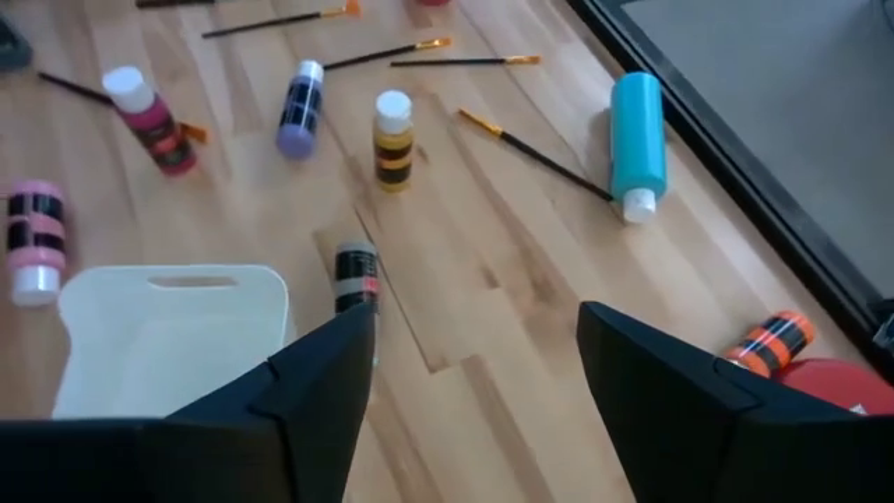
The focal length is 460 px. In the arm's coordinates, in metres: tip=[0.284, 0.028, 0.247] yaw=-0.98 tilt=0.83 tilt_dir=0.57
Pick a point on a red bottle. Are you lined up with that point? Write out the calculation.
Red bottle: at (144, 112)
Where the gripper would land, going straight down: (448, 430)
Error right in the image: about -0.238 m
Error up in the image: about 0.215 m
Image right, in the arm's axes = (cos(yaw), sin(yaw)) = (cos(-0.98), sin(-0.98)) = (0.557, -0.830)
Image up, in the arm's axes = (-sin(yaw), cos(yaw)) = (0.830, 0.557)
Move = error right * image right + error up * image up = -0.238 * (0.557, -0.830) + 0.215 * (0.830, 0.557) = (0.046, 0.317) m
Target = tip + move = (0.284, 0.028) + (0.046, 0.317) = (0.330, 0.345) m
Length of the move = sqrt(0.046^2 + 0.317^2) = 0.320 m
Lined up (within 0.02 m)? 0.320 >= 0.02, so no
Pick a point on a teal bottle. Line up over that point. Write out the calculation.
Teal bottle: at (637, 118)
Where the gripper would land, going straight down: (448, 430)
Error right in the image: about 0.182 m
Error up in the image: about 0.282 m
Image right, in the arm's axes = (cos(yaw), sin(yaw)) = (cos(-0.98), sin(-0.98)) = (0.557, -0.830)
Image up, in the arm's axes = (-sin(yaw), cos(yaw)) = (0.830, 0.557)
Move = error right * image right + error up * image up = 0.182 * (0.557, -0.830) + 0.282 * (0.830, 0.557) = (0.335, 0.006) m
Target = tip + move = (0.284, 0.028) + (0.335, 0.006) = (0.619, 0.034) m
Length of the move = sqrt(0.335^2 + 0.006^2) = 0.335 m
Lined up before moving (within 0.02 m)? 0.335 >= 0.02, so no
